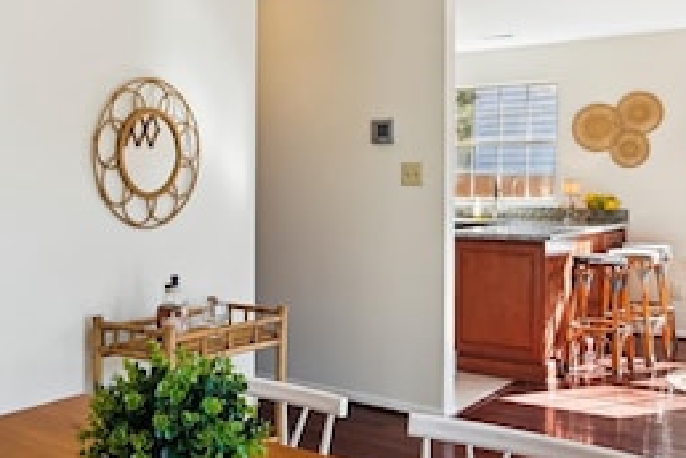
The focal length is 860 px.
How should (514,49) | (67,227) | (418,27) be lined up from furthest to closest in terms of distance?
(514,49) > (418,27) > (67,227)

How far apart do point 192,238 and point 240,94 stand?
0.74 m

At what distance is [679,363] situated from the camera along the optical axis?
6.38m

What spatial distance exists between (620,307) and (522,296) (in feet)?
2.27

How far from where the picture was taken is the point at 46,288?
2.91 meters

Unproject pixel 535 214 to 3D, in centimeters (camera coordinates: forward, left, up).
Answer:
(769, -160, 12)

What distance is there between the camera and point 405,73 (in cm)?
461

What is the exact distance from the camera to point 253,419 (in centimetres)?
118

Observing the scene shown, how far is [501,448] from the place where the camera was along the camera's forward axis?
161cm

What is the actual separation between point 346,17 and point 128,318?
7.57 ft

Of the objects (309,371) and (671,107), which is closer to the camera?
(309,371)

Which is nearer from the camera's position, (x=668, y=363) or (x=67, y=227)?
(x=67, y=227)

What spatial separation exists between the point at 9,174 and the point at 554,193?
5.82m

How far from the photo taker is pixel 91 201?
3.09 m

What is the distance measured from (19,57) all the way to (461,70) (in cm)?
604

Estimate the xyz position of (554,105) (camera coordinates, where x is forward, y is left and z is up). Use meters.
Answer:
(7.82, -1.77, 1.07)

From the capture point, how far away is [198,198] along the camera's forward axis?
365 cm

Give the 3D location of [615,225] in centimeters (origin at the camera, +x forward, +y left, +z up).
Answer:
(720, -210, 3)

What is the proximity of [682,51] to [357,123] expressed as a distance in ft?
11.7

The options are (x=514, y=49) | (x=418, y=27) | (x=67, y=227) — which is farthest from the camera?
(x=514, y=49)

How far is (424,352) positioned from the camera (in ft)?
15.1

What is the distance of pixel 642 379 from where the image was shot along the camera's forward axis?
5814 mm

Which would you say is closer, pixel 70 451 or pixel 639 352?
pixel 70 451
